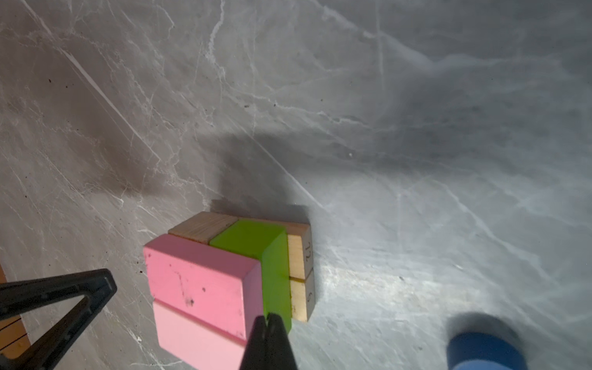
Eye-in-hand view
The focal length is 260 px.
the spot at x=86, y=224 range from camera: 25.6 centimetres
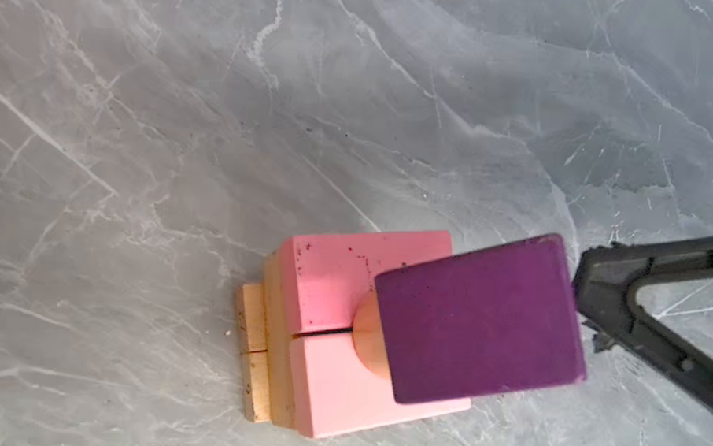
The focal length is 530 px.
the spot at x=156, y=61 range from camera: 22.4 centimetres
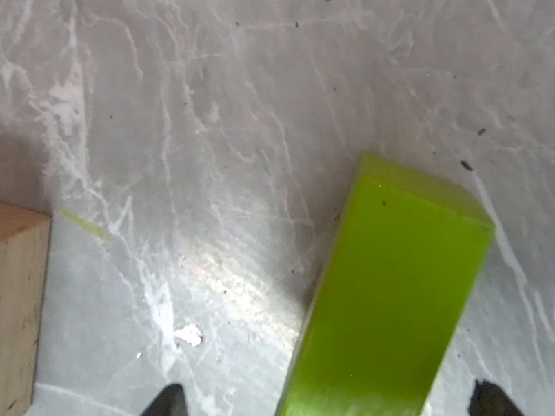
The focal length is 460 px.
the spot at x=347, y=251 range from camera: 9.9 centimetres
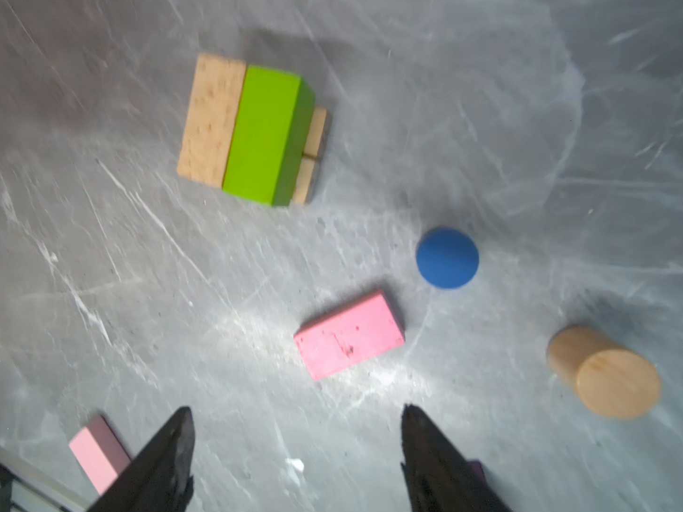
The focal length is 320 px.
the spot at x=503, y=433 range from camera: 19.7 centimetres
